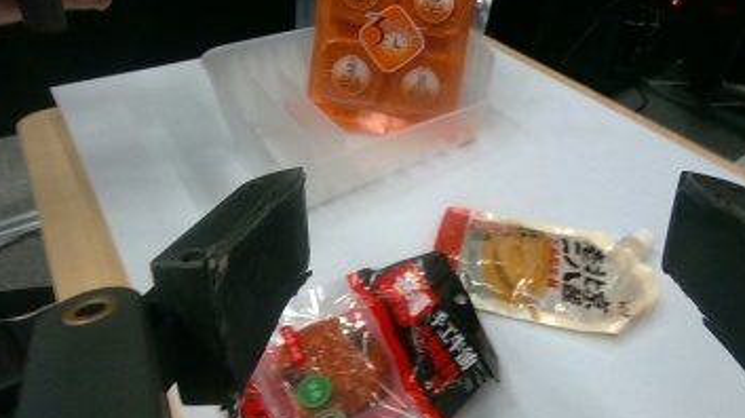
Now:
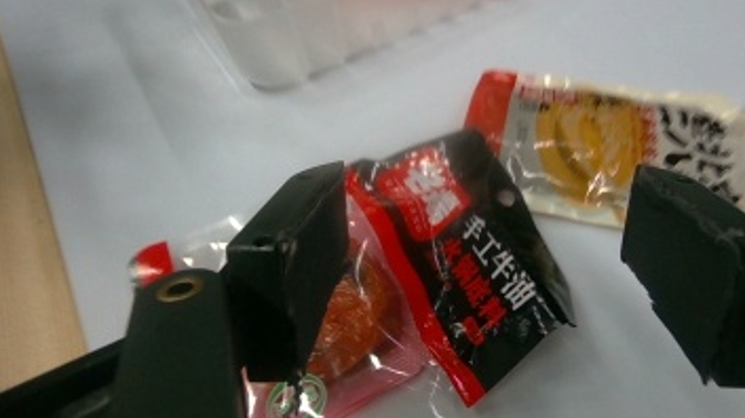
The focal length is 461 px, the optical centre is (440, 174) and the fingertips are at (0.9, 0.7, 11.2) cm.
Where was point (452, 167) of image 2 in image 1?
[426, 277]
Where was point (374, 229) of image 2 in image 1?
[374, 317]
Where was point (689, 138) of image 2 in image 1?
[580, 262]
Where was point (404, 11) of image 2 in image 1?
[393, 159]
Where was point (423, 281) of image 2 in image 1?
[406, 354]
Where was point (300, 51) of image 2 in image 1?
[319, 184]
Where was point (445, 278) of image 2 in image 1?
[420, 351]
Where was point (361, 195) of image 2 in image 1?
[364, 293]
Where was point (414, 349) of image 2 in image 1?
[401, 398]
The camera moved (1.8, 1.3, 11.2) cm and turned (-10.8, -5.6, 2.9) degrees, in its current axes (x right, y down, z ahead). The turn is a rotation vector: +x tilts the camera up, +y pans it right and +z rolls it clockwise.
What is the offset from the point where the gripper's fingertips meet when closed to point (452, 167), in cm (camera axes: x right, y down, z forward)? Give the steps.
In image 1: (426, 277)
Lens distortion: small
With the camera's turn undone = (426, 277) rotated by (10.8, 5.6, -2.9) degrees = (474, 188)
Disparity in x = 474 − 452 = 22 px
Pixels from centre = 474 − 440 = 34 px
Depth = (focal length × move right − pixels from centre × move ahead) / disparity = (461 × 1.8 − 34 × 11.2) / 22 = (829.8 − 380.8) / 22 = 449 / 22 = 20.4 cm
Right of the camera = (x − centre x) × depth / focal length = (452 − 440) × 20.4 / 461 = 0.5 cm
Down from the camera = (y − centre y) × depth / focal length = (167 − 174) × 20.4 / 461 = -0.3 cm
From the fingertips = (right, down, depth) − fingertips = (0.5, -0.3, 20.4) − (0.9, 0.7, 11.2) = (-0.4, -1.0, 9.2) cm
Between the fingers? no
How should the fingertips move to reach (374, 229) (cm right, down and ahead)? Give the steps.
In image 1: (374, 317)
Lens distortion: small
With the camera's turn undone = (374, 317) rotated by (10.8, 5.6, -2.9) degrees = (426, 227)
Disparity in x = 426 − 374 = 52 px
Pixels from centre = 426 − 440 = -14 px
Depth = (focal length × move right − pixels from centre × move ahead) / disparity = (461 × 1.8 − (-14) × 11.2) / 52 = (829.8 − (-156.8)) / 52 = 986.6 / 52 = 19.0 cm
Right of the camera = (x − centre x) × depth / focal length = (374 − 440) × 19.0 / 461 = -2.7 cm
Down from the camera = (y − centre y) × depth / focal length = (229 − 174) × 19.0 / 461 = 2.3 cm
From the fingertips = (right, down, depth) − fingertips = (-2.7, 2.3, 19.0) − (0.9, 0.7, 11.2) = (-3.6, 1.6, 7.8) cm
Between the fingers? no
